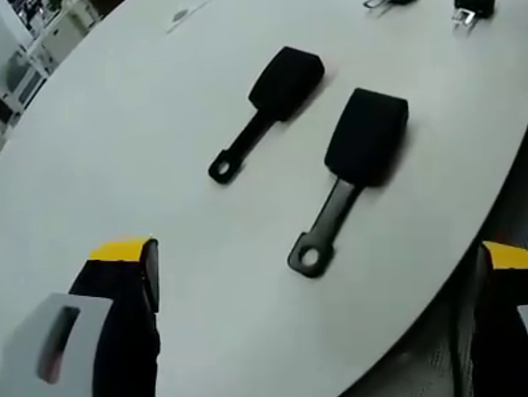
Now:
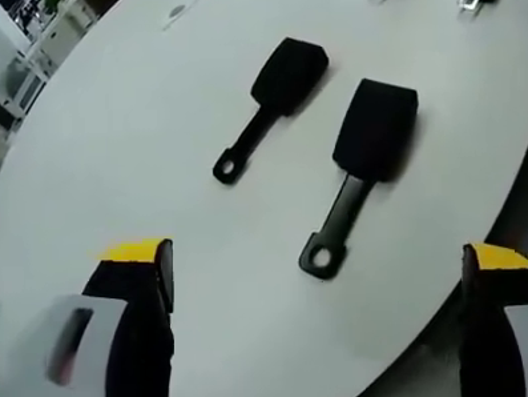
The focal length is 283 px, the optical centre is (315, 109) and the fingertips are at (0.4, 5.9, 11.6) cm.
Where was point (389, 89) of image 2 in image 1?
[380, 99]
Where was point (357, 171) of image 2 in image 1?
[347, 176]
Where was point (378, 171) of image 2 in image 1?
[368, 176]
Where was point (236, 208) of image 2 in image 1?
[229, 208]
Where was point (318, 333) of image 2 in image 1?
[303, 332]
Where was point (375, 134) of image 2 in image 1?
[366, 140]
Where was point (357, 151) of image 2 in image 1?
[347, 156]
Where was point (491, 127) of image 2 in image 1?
[479, 137]
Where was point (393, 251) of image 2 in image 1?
[379, 253]
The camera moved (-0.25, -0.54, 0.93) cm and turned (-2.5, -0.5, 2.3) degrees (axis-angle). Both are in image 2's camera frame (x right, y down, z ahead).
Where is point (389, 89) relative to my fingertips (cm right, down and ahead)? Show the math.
Match in image 1: (380, 99)
Lens distortion: small
Without the rotation = (380, 99) rotated by (2.5, 0.5, -2.3) degrees = (382, 84)
Disparity in x = 382 − 389 = -7 px, too small to triangulate
Depth by eye ≈ 21.2 cm
Right of the camera ≈ 5.7 cm
Down from the camera ≈ -1.5 cm
Offset = (right, down, depth) − fingertips = (5.7, -1.5, 21.2) − (0.4, 5.9, 11.6) = (5.3, -7.4, 9.6) cm
Would the fingertips close on that exact spot? no
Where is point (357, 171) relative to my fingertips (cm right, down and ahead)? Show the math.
Match in image 1: (347, 176)
Lens distortion: small
Without the rotation = (347, 176) rotated by (2.5, 0.5, -2.3) degrees = (352, 162)
Disparity in y = 162 − 171 = -9 px, too small to triangulate
Depth by eye ≈ 20.2 cm
Right of the camera = (x − centre x) × depth ÷ focal length = (357 − 315) × 20.2 ÷ 283 = 3.0 cm
Down from the camera = (y − centre y) × depth ÷ focal length = (171 − 109) × 20.2 ÷ 283 = 4.4 cm
Offset = (right, down, depth) − fingertips = (3.0, 4.4, 20.2) − (0.4, 5.9, 11.6) = (2.6, -1.5, 8.6) cm
Would the fingertips close on that exact spot? no
